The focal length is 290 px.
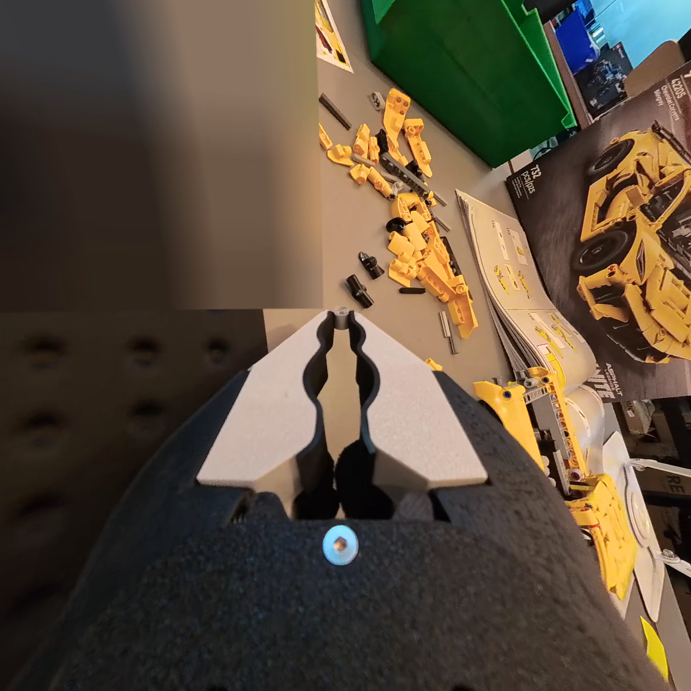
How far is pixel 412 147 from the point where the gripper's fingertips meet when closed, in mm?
248

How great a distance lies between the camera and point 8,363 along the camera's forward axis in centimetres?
7.9

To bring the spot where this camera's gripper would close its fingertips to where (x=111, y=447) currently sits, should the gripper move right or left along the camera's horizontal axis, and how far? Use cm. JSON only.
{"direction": "left", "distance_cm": 7.0}

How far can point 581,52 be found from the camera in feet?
4.958

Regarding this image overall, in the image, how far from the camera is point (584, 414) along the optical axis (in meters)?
0.340

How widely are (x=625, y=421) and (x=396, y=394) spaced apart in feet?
13.080

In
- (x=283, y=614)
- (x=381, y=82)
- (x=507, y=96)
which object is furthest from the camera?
(x=507, y=96)

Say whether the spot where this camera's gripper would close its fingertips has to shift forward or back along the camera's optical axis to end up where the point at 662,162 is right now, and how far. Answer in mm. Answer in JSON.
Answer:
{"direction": "forward", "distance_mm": 202}

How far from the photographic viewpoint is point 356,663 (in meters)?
0.038

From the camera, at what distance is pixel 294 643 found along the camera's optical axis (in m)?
0.040

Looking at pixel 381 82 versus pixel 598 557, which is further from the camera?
pixel 381 82

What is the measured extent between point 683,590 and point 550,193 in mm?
3199

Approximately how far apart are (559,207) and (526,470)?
0.513m

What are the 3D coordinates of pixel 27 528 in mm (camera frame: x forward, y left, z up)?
(74, 81, -47)

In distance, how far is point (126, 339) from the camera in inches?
3.78

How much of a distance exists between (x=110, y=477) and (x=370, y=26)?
1.388 ft

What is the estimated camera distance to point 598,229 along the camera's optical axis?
40.5 cm

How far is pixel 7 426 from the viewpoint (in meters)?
0.076

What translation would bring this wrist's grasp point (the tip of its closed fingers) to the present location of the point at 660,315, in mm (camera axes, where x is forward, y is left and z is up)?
(225, -411, 24)

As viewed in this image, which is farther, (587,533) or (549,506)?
(587,533)

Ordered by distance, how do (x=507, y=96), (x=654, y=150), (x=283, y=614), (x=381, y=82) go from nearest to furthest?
(x=283, y=614) → (x=381, y=82) → (x=507, y=96) → (x=654, y=150)

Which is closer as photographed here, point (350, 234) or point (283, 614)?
point (283, 614)

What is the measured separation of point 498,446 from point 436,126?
418mm

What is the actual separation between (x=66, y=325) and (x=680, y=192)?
58.0cm

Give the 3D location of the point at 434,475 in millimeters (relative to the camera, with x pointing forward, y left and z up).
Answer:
(64, -20, -29)

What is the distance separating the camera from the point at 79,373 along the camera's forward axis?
0.285 feet

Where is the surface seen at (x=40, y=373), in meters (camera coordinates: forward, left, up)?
(0.082, 0.086, -0.008)
